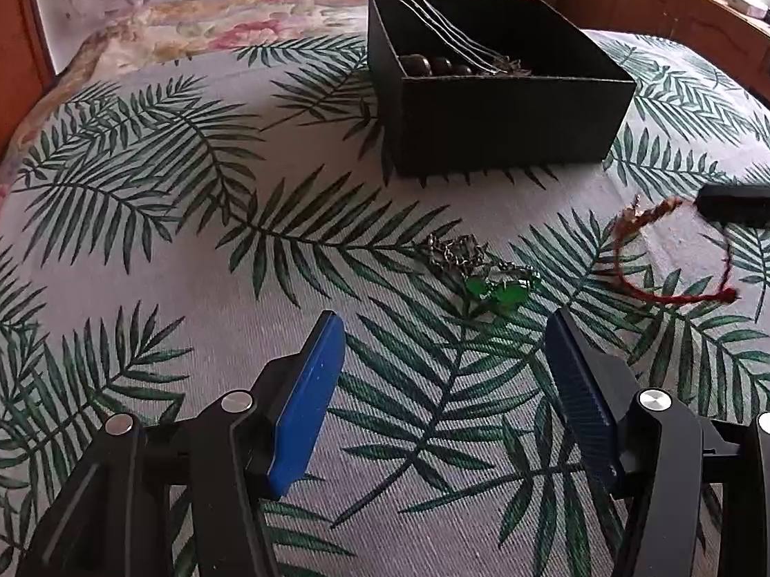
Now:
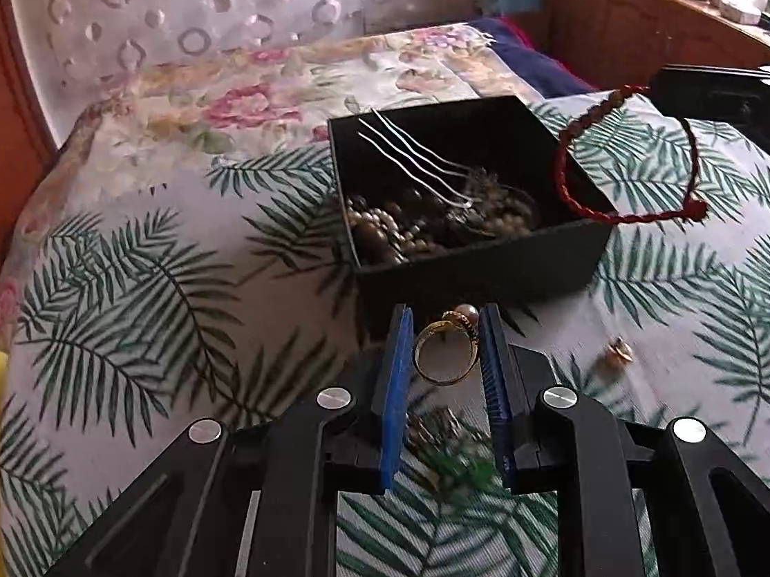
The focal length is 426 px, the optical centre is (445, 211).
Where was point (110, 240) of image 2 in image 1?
[128, 100]
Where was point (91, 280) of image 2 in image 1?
[104, 131]
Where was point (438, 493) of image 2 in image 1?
[462, 317]
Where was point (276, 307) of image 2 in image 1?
[301, 147]
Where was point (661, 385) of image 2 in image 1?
[674, 251]
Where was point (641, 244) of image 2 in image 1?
[649, 140]
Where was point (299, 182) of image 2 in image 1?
[328, 58]
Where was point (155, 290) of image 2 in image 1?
[174, 135]
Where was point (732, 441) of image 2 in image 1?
[743, 317]
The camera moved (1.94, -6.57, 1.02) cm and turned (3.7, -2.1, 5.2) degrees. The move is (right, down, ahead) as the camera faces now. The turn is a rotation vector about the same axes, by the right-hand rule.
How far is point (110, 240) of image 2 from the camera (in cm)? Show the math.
In image 1: (128, 100)
Lens distortion: too large to triangulate
Depth ≈ 24.3 cm
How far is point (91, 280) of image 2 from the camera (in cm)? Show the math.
In image 1: (104, 131)
Lens distortion: too large to triangulate
Depth ≈ 21.4 cm
